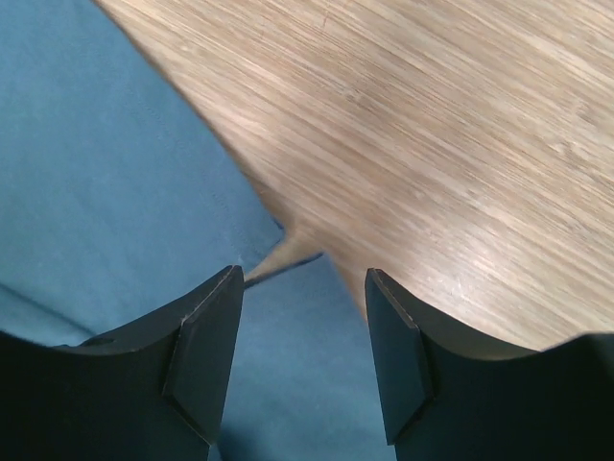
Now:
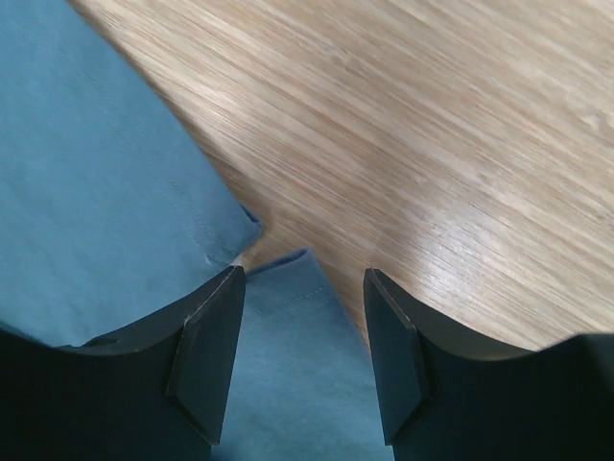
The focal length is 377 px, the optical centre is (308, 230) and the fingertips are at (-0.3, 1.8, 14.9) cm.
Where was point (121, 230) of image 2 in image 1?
[167, 235]
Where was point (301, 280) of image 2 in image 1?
[317, 279]
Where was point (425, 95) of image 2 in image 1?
[422, 126]
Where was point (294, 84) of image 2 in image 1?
[315, 117]
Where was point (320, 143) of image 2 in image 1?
[336, 164]
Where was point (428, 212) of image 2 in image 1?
[426, 222]
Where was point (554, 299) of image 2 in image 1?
[535, 298]
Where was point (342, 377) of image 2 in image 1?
[352, 366]
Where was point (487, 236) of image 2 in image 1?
[476, 243]
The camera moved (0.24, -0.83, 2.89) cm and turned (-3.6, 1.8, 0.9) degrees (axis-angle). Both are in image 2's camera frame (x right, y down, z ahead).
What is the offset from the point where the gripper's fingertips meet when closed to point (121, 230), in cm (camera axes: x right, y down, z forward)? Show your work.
Same point in image 1: (167, 235)
Lens distortion: small
Corrected for the turn = (167, 235) rotated by (3.6, -1.8, -0.9) degrees = (153, 214)
Parallax in x = 153 - 121 = 32 px
Pixels from centre = 153 - 308 = -155 px
Depth = (focal length * move right - pixels from centre * move ahead) / parallax = (377 * 0.24 - (-155) * 2.89) / 32 = (90.48 - (-447.95)) / 32 = 538.43 / 32 = 16.8 cm
Right of the camera = (x - centre x) * depth / focal length = (121 - 308) * 16.8 / 377 = -8.3 cm
Down from the camera = (y - centre y) * depth / focal length = (230 - 230) * 16.8 / 377 = 0.0 cm
Offset = (right, down, depth) - fingertips = (-8.3, 0.0, 16.8) - (-0.3, 1.8, 14.9) = (-8.0, -1.8, 1.9) cm
Would closing now pinch that exact spot? no
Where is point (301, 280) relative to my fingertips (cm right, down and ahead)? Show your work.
Same point in image 1: (317, 279)
Lens distortion: small
Corrected for the turn = (317, 279) rotated by (3.6, -1.8, -0.9) degrees = (306, 255)
Parallax in y = 255 - 280 = -25 px
Pixels from centre = 255 - 230 = 25 px
Depth = (focal length * move down - pixels from centre * move ahead) / parallax = (377 * (-0.83) - 25 * 2.89) / (-25) = (-312.91 - 72.25) / (-25) = -385.16 / (-25) = 15.4 cm
Right of the camera = (x - centre x) * depth / focal length = (301 - 308) * 15.4 / 377 = -0.3 cm
Down from the camera = (y - centre y) * depth / focal length = (280 - 230) * 15.4 / 377 = 2.0 cm
Offset = (right, down, depth) - fingertips = (-0.3, 2.0, 15.4) - (-0.3, 1.8, 14.9) = (0.0, 0.2, 0.5) cm
Would closing now pinch that exact spot? yes
